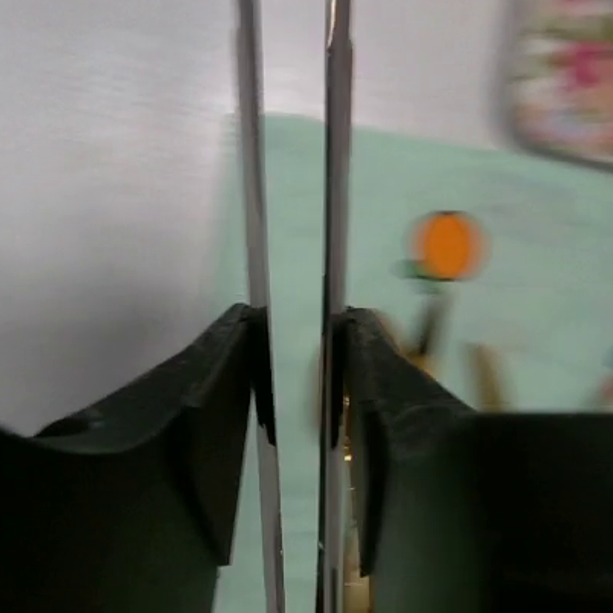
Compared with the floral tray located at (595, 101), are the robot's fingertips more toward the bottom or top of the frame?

Bottom.

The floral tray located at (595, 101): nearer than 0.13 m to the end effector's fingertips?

No.

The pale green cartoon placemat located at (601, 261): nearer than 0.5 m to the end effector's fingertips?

Yes.

